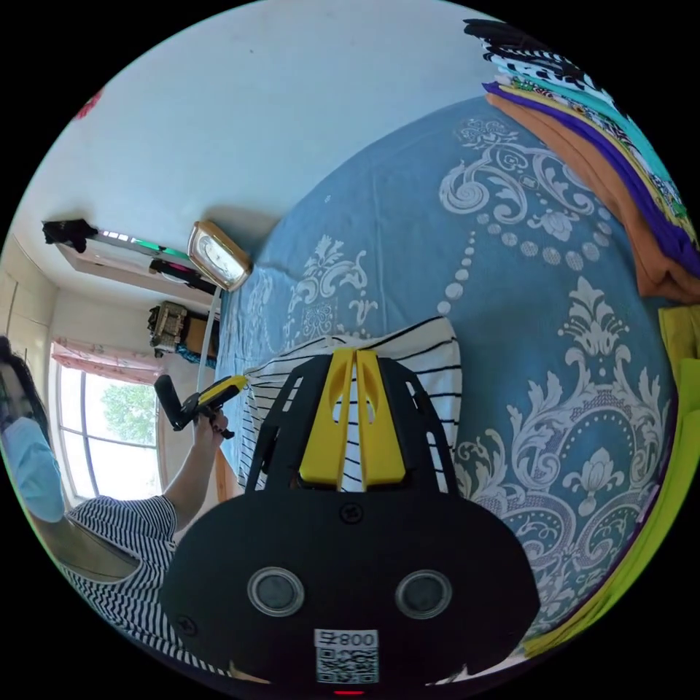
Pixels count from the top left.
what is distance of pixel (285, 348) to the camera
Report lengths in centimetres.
62.4

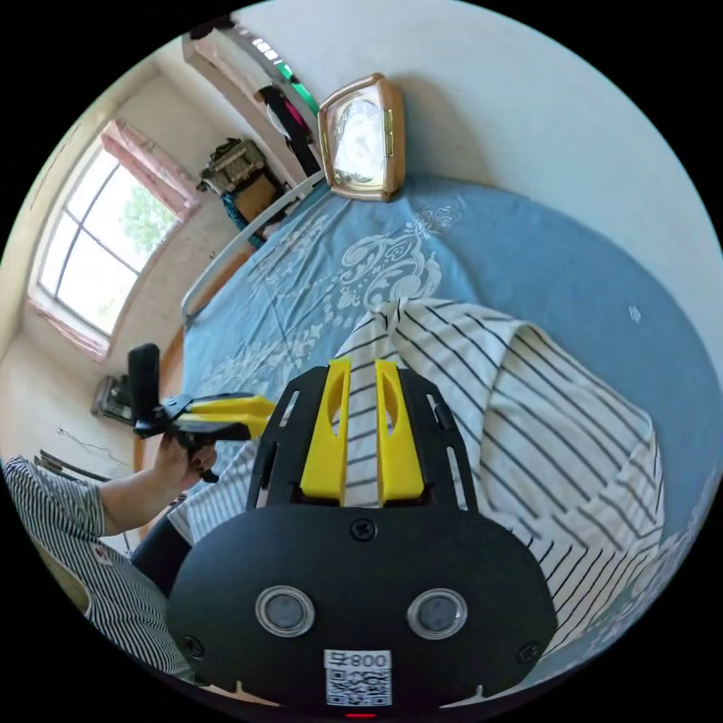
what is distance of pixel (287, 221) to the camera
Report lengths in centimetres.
92.4

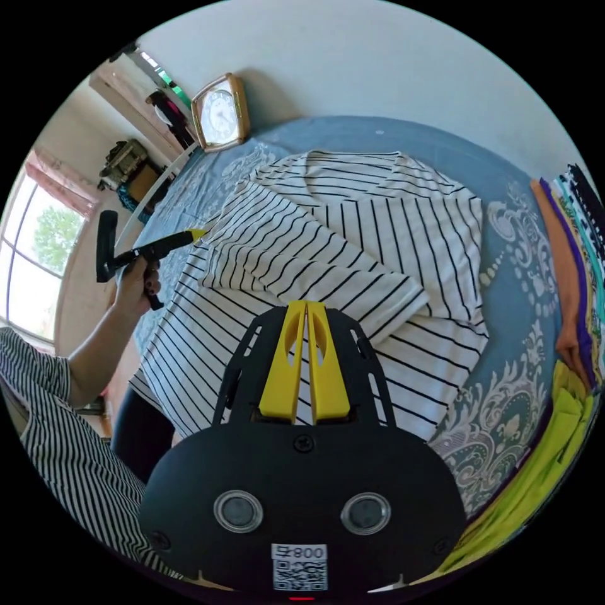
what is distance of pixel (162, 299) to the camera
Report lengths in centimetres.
53.3

